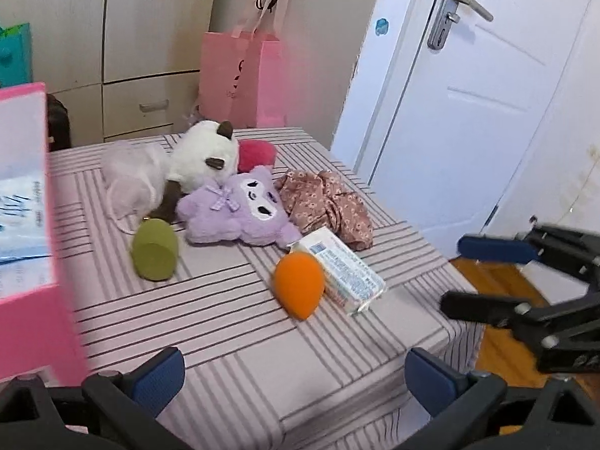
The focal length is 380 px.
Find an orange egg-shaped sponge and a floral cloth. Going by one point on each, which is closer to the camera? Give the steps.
Orange egg-shaped sponge: at (299, 281), depth ~ 28.6 cm
Floral cloth: at (332, 205), depth ~ 36.1 cm
Compare the depths: 28.6 < 36.1
Closer to the camera: orange egg-shaped sponge
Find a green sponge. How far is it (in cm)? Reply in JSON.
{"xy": [156, 251], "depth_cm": 27.5}
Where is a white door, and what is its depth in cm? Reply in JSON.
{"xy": [462, 80], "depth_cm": 78.4}
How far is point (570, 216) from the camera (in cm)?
114.9
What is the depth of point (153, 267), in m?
0.281
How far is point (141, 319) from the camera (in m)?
0.263
